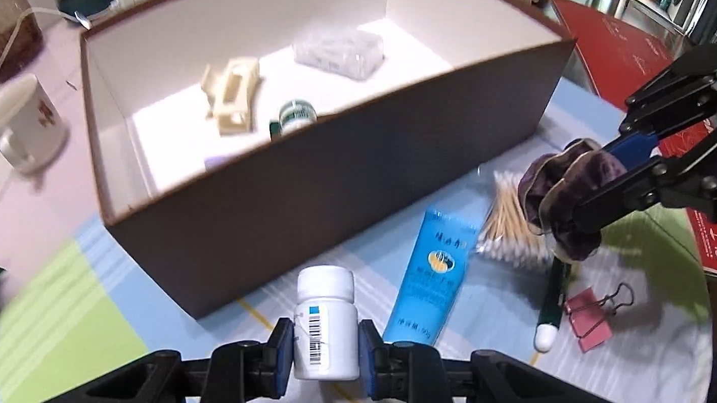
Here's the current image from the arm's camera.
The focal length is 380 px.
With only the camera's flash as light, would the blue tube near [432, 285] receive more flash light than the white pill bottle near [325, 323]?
no
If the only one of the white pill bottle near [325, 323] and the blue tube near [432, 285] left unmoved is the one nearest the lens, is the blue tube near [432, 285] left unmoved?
no
